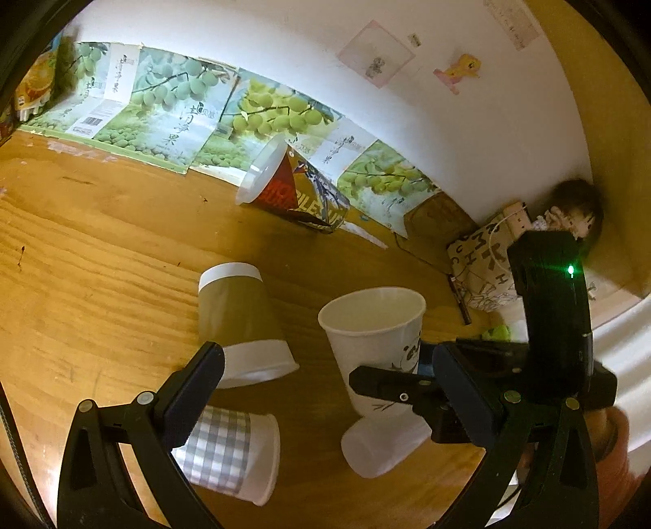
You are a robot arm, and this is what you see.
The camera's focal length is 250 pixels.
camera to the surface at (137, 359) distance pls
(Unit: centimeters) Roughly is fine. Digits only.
14
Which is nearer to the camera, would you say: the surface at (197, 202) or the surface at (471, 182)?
surface at (197, 202)
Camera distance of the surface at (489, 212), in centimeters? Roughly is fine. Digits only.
44
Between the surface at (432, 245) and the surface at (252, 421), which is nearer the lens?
surface at (252, 421)
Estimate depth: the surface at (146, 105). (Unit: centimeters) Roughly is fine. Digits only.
22
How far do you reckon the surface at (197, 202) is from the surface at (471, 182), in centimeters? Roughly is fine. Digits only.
43
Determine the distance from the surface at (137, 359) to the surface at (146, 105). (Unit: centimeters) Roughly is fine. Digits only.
33
